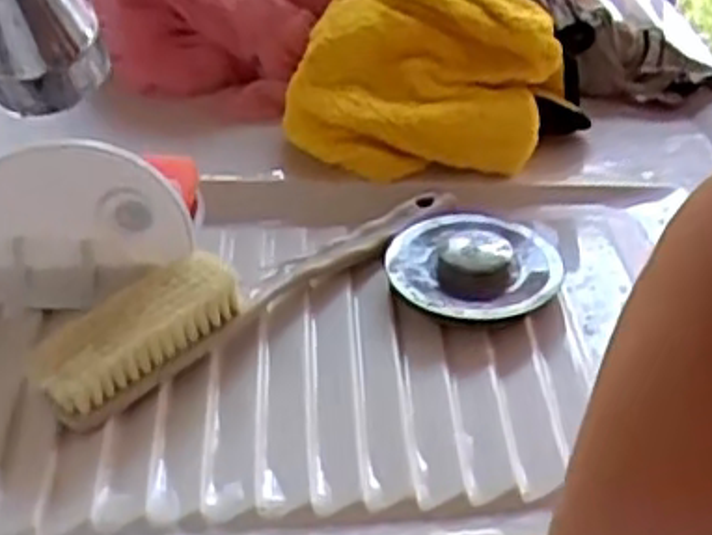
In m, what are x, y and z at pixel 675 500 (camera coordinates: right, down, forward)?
(0.101, 0.074, 0.336)

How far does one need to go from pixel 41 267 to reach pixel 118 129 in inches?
5.92

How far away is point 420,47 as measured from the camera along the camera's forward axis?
1.911 ft

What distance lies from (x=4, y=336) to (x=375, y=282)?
0.182m

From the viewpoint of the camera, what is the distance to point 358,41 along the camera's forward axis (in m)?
0.585

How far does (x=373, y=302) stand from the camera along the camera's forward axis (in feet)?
1.726

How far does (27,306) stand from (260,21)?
22.5cm

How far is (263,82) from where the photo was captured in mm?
626

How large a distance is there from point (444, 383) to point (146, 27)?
1.012ft

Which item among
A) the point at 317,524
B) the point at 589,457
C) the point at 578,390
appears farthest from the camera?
the point at 578,390

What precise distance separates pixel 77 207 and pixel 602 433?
0.860 ft

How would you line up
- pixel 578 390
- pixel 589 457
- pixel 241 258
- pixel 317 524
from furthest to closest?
pixel 241 258 > pixel 578 390 > pixel 317 524 > pixel 589 457

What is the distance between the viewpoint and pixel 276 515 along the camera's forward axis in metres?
0.414

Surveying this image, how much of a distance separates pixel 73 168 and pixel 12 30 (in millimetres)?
147

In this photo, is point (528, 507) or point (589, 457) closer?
point (589, 457)

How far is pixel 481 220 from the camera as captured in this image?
536 mm

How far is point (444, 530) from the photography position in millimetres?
408

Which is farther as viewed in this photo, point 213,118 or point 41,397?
point 213,118

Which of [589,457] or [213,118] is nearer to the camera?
[589,457]

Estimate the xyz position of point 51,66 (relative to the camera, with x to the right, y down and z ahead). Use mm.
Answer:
(-96, -63, 344)

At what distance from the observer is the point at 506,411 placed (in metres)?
0.456

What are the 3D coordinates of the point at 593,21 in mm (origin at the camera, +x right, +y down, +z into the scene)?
(148, -154, 660)

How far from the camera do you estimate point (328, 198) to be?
0.594 m
